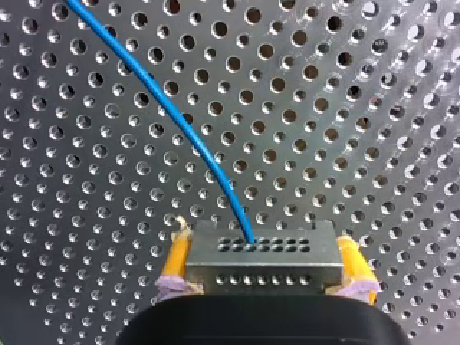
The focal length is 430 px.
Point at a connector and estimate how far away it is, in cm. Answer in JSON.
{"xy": [262, 268], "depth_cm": 11.2}
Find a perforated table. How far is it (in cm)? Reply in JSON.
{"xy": [420, 144], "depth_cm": 26.4}
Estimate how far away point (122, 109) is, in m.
0.264
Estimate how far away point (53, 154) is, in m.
0.281
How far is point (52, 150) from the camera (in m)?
0.281
